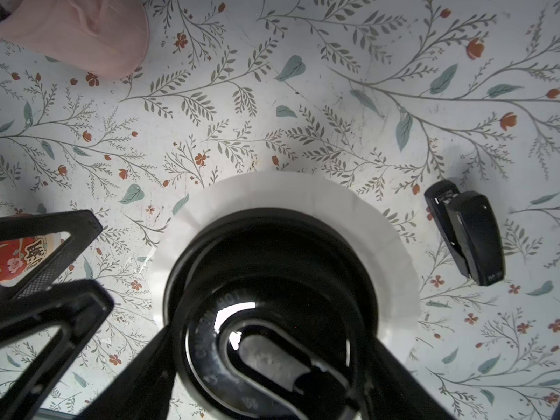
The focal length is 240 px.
The Euclidean distance from the gripper fingertips to the black stapler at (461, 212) is 8.5 inches.
Along the gripper's own axes, the pink pen holder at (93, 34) is offset from the fingertips by 5.5 inches to the left, 4.6 inches up and 6.1 inches forward.
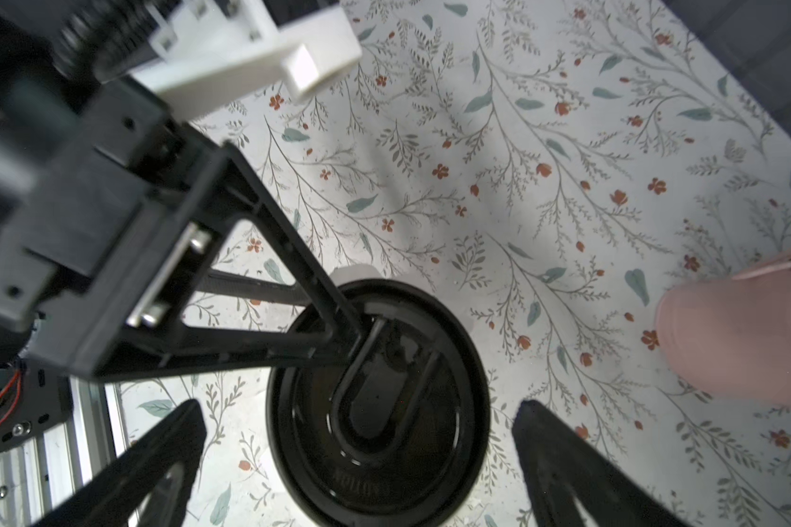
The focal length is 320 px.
The Euclidean distance from the gripper fingertips to the pink pen holder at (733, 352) is 11.3 inches.
